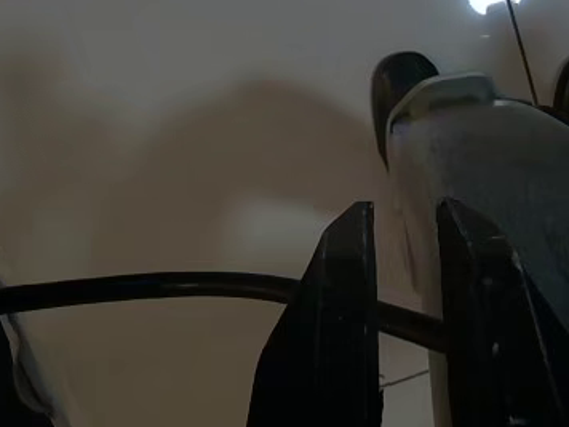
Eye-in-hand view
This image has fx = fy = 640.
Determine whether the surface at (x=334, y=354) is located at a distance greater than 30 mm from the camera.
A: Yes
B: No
A
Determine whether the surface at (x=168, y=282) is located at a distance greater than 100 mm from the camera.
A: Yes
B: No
A
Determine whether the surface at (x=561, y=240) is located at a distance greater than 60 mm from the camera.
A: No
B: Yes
B
